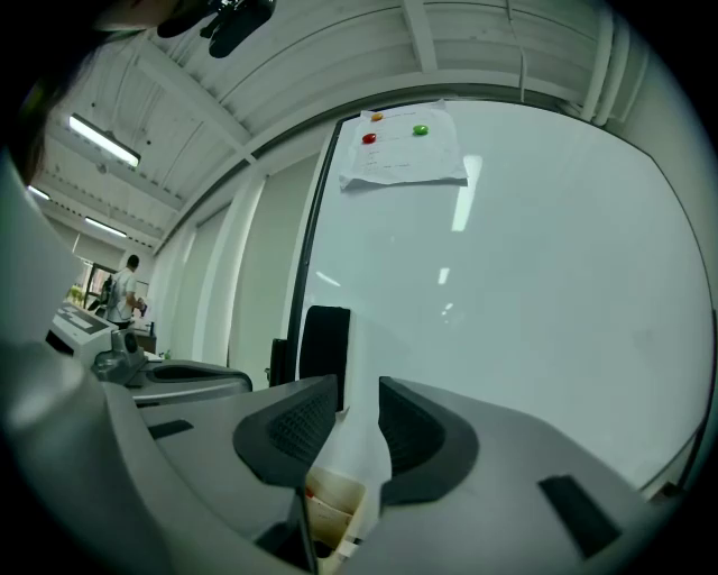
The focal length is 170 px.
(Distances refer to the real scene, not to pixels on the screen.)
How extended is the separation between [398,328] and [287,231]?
1.19m

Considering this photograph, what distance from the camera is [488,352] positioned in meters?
0.14

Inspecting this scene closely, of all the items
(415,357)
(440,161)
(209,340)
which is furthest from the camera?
(209,340)

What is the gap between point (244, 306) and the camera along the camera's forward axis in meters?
1.16

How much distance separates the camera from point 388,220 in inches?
8.64

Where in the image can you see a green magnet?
(420, 130)

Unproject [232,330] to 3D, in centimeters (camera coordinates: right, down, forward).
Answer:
(-102.8, 32.7, 117.2)

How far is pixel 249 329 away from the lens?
1087 millimetres

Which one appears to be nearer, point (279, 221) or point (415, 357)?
point (415, 357)

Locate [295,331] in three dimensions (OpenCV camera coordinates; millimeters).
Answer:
(-88, 57, 223)

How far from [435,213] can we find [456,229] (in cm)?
3.4

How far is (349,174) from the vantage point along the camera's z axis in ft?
0.87

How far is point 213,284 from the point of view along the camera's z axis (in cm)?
109.8

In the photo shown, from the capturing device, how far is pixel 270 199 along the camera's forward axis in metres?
1.33

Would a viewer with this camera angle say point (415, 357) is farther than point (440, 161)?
No

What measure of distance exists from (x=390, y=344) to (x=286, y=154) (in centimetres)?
181.5

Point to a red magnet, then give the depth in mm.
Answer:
[369, 137], 279 mm

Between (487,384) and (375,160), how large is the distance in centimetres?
36.9

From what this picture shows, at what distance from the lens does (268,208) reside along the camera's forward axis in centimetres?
130.2
